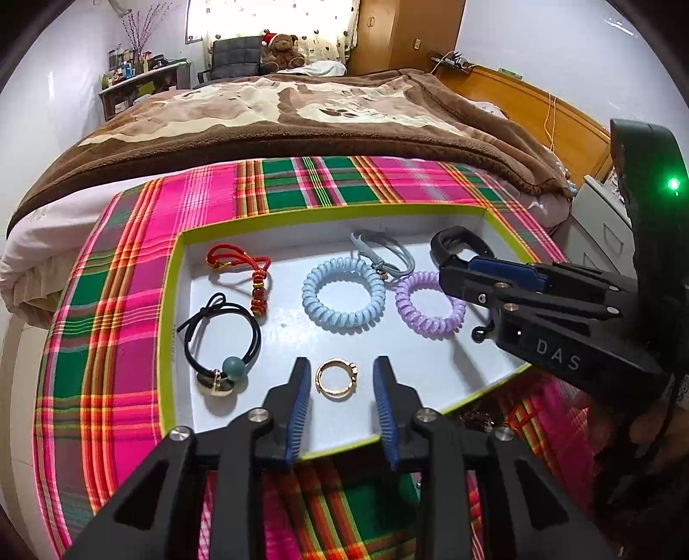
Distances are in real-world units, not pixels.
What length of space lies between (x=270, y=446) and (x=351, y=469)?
0.223ft

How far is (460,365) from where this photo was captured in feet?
0.512

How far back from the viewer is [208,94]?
0.838 meters

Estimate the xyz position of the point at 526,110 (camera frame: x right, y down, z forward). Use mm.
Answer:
(1007, -1008, 888)

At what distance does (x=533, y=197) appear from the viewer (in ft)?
1.882

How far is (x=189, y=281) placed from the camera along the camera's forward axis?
0.167 metres

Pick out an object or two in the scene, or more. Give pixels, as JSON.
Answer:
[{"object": "pink-and-green plaid cloth", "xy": [108, 302]}, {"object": "brown fleece blanket", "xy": [302, 125]}, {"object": "small gold ring", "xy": [336, 379]}, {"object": "grey cord band", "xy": [383, 254]}, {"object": "pale blue spiral hair tie", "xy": [343, 293]}]

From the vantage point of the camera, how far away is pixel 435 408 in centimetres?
13.7

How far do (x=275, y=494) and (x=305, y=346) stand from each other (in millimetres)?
86

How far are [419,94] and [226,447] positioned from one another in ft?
5.305

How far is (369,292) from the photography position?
0.183 meters

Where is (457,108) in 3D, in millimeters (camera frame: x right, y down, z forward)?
(546, -882, 921)

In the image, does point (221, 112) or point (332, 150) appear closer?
point (332, 150)

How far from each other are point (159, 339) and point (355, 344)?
0.362 feet

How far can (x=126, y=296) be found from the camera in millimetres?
155

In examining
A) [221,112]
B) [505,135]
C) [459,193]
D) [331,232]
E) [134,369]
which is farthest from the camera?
[505,135]

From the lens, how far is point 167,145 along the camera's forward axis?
33.8cm

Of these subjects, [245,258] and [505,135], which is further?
[505,135]
